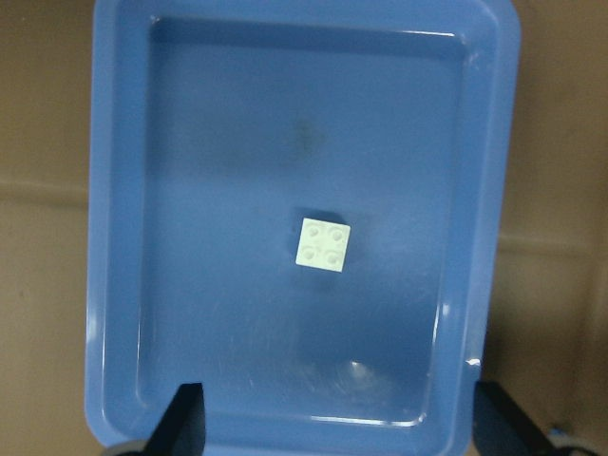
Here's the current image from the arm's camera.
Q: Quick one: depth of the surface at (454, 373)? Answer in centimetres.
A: approx. 31.2 cm
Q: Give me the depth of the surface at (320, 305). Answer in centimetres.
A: approx. 33.7 cm
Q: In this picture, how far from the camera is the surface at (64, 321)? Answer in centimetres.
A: approx. 34.2 cm
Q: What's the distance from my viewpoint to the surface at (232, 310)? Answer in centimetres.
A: approx. 33.8 cm
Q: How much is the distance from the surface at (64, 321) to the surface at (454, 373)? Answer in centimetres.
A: approx. 29.7 cm
